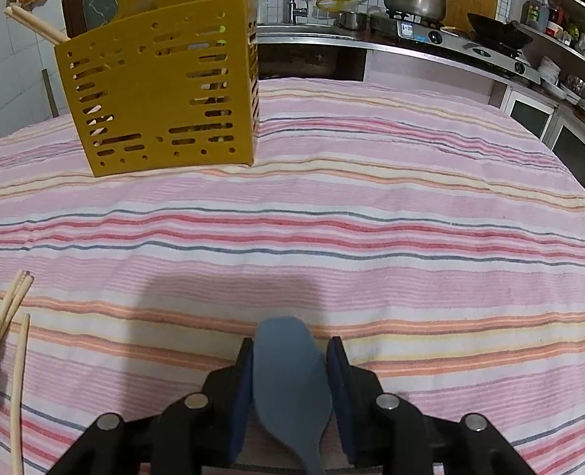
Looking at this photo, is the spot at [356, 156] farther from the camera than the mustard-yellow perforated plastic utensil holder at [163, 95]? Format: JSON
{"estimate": true}
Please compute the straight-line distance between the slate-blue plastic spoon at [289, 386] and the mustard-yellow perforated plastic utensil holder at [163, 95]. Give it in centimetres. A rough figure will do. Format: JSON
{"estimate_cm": 20}
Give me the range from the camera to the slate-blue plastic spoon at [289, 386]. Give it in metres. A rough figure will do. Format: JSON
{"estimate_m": 0.10}
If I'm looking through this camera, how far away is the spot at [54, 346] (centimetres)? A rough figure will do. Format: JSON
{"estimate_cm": 11}
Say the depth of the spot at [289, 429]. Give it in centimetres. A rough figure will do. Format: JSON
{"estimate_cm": 9}
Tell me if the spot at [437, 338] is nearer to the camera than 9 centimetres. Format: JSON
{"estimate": false}
